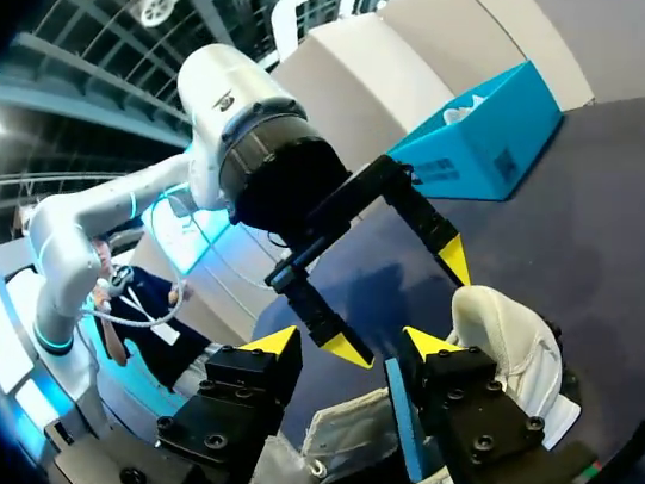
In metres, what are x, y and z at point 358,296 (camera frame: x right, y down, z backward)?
(0.065, 0.101, -0.456)

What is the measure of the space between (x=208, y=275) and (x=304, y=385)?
174.9 cm

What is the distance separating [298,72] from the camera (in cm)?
151.9

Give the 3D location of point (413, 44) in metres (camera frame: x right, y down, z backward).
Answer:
(0.700, -1.657, -1.516)

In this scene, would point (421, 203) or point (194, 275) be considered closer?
point (421, 203)

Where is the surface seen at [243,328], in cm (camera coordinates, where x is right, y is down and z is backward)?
(-69.5, 74.3, -201.8)

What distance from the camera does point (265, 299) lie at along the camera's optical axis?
1.948 m

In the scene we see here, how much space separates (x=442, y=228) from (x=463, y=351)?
9.4 centimetres

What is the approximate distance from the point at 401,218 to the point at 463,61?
180.5cm

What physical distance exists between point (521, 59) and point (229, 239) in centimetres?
275.5

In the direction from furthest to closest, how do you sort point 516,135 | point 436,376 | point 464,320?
1. point 516,135
2. point 464,320
3. point 436,376

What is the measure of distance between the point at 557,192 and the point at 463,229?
165mm

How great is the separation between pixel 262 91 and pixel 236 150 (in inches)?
3.99

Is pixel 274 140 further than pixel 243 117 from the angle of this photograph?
No

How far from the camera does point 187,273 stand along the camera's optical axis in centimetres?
179.9

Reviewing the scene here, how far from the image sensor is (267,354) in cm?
8.9

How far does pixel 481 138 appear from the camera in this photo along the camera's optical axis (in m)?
0.283

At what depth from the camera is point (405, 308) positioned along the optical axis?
31.9 cm

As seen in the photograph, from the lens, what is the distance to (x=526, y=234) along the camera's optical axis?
8.89 inches

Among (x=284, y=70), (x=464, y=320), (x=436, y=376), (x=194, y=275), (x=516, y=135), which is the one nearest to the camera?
(x=436, y=376)

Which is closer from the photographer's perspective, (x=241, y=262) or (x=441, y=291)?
(x=441, y=291)

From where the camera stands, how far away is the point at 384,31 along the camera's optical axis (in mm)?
1471

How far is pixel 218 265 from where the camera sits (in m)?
1.848
